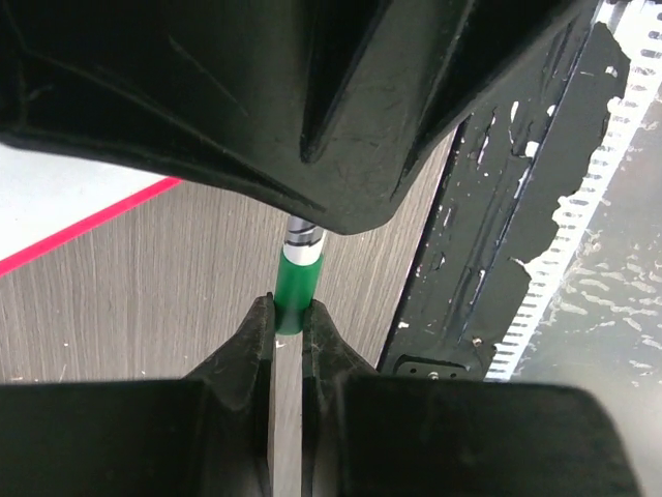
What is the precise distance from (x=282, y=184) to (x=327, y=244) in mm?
296

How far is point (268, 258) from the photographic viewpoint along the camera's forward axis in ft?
1.202

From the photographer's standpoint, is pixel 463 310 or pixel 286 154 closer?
pixel 286 154

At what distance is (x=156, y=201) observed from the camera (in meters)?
0.333

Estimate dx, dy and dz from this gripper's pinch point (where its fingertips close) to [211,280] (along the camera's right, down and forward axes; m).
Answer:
(-0.086, 0.008, 0.221)

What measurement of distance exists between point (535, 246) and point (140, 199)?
0.312m

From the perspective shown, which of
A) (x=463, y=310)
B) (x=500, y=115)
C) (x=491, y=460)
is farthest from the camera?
(x=463, y=310)

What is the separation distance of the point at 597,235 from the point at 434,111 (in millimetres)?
373

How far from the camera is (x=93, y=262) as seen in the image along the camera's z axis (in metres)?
0.350

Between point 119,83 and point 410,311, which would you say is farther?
point 410,311

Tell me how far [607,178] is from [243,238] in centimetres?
28.9

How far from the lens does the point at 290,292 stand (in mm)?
129

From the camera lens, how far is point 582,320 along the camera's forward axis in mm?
426

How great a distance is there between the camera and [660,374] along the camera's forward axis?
0.469 m

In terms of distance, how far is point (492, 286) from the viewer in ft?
1.310

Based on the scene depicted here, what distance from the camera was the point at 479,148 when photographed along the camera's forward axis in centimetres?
34.4

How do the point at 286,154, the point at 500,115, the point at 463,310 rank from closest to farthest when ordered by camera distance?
the point at 286,154
the point at 500,115
the point at 463,310

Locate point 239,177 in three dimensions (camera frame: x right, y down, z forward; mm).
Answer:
(-13, -10, 62)

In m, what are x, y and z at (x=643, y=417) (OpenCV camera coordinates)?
(0.332, 0.180, 0.499)

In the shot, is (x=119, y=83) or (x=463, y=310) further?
(x=463, y=310)

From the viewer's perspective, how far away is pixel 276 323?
0.114m

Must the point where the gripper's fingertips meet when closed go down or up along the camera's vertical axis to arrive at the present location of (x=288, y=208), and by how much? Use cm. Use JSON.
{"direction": "up", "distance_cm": 2.6}

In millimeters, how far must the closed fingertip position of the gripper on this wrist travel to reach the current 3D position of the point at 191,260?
233

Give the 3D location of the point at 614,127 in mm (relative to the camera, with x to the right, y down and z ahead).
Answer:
(209, -89, 346)

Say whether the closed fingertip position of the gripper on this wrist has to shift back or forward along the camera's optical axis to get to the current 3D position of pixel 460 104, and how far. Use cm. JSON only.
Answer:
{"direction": "back", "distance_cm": 7.8}

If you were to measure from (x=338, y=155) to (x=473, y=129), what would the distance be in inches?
11.58
